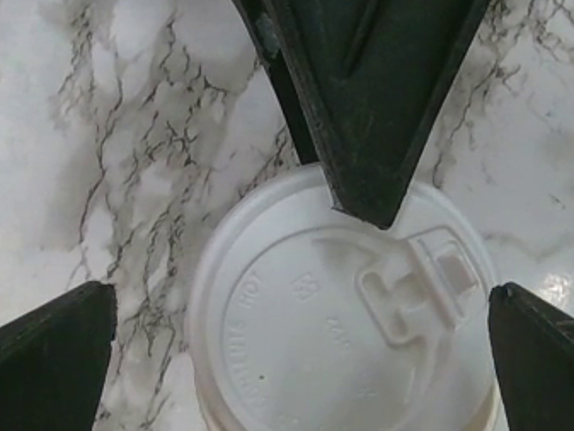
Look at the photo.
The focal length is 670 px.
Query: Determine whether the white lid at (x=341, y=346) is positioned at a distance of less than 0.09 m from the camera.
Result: No
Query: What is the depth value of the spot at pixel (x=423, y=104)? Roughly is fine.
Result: 0.16 m
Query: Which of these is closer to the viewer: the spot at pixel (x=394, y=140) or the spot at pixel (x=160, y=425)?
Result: The spot at pixel (x=394, y=140)
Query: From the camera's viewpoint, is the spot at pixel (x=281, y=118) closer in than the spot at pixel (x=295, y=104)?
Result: No
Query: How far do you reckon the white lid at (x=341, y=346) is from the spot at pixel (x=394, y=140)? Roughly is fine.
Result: 0.05 m
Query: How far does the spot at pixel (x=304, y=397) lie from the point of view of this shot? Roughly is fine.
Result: 0.17 m
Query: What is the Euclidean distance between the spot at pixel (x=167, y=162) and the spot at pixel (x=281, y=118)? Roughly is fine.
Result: 0.06 m
